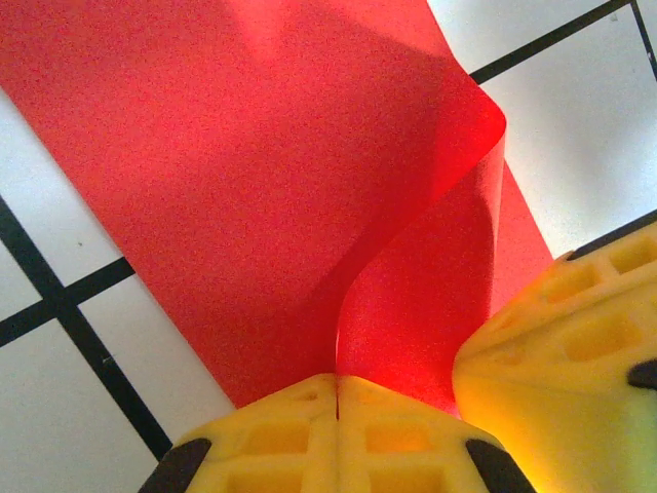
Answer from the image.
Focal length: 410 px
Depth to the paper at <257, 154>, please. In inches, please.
around 3.5 inches
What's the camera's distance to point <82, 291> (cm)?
around 7.6 centimetres
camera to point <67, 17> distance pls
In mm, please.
around 76 millimetres
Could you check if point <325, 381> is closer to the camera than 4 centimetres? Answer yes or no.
no
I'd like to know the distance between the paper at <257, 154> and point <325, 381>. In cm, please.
around 5.1 centimetres
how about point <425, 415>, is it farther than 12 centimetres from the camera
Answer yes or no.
no
